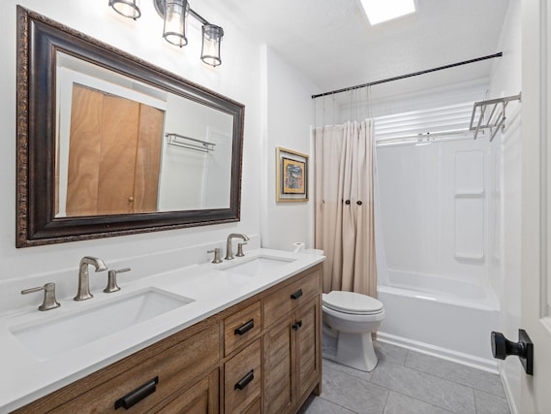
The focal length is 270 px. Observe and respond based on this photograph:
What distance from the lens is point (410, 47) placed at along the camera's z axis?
2068 millimetres

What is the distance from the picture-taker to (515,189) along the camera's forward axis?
1531mm

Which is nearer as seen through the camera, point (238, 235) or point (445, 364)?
point (238, 235)

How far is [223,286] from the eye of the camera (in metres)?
1.23

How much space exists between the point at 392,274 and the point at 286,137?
2.04 metres

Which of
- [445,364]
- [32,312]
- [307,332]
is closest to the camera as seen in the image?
[32,312]

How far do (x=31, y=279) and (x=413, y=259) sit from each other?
3168 millimetres

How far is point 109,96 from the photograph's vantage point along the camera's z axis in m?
1.19

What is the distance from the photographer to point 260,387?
1.22 meters

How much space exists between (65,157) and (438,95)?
3.15 metres

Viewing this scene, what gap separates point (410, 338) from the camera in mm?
2262

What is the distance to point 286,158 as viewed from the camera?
2.31 m

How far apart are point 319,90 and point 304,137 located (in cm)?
63

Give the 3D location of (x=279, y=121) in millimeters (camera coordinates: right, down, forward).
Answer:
(39, -705, 2244)

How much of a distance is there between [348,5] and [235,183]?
132 cm

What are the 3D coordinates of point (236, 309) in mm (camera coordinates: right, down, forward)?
(-151, 410, 1093)

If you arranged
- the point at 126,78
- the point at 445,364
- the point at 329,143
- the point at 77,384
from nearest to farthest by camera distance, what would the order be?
the point at 77,384, the point at 126,78, the point at 445,364, the point at 329,143

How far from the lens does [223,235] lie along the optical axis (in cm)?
179

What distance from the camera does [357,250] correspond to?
2.46m

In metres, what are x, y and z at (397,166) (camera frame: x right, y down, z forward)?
(1.42, -0.47, 3.08)

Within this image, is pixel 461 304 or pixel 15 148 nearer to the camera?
pixel 15 148

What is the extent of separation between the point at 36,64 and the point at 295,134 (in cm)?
182

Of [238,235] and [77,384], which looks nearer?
[77,384]
